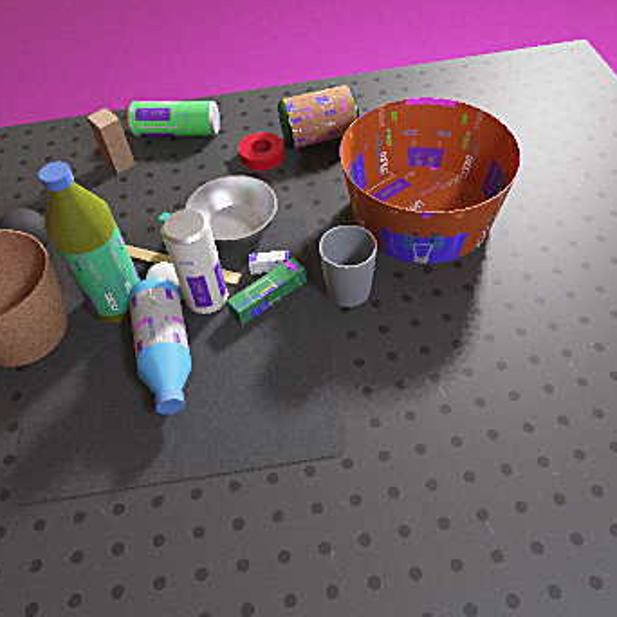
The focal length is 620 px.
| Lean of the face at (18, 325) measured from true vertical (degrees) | 6 |
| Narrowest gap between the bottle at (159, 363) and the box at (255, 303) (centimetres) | 5 |
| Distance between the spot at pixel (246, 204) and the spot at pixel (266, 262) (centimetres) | 13 |
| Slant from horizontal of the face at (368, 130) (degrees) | 81 |
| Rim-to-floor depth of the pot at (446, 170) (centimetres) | 10 |
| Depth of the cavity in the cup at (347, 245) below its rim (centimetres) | 8 |
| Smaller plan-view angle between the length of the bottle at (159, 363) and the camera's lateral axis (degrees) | 75 |
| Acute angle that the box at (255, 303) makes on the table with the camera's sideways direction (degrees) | 40 |
